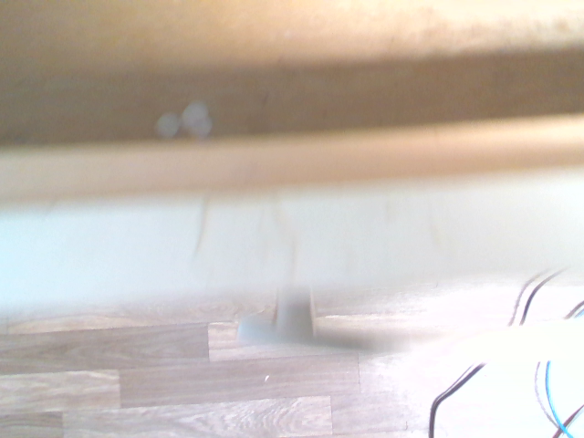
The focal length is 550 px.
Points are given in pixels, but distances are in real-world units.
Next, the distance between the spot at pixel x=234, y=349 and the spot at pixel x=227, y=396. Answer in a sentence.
The actual distance between the spot at pixel x=234, y=349 and the spot at pixel x=227, y=396 is close to 0.080 metres.
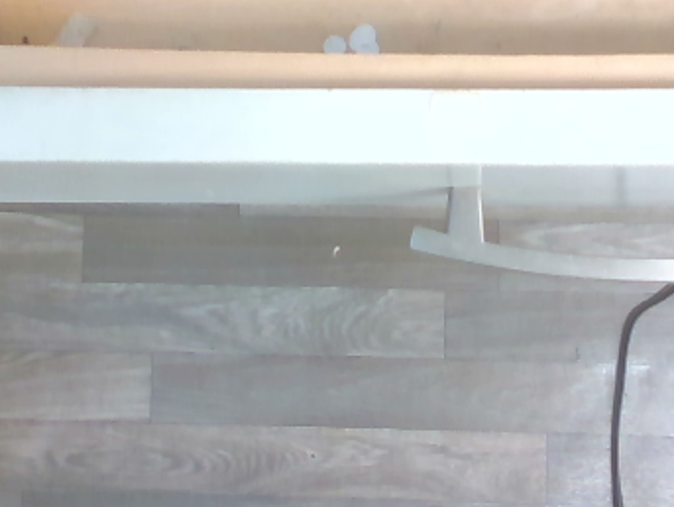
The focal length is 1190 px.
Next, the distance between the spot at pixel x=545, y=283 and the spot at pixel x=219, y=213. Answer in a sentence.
The actual distance between the spot at pixel x=545, y=283 and the spot at pixel x=219, y=213 is close to 0.318 metres.
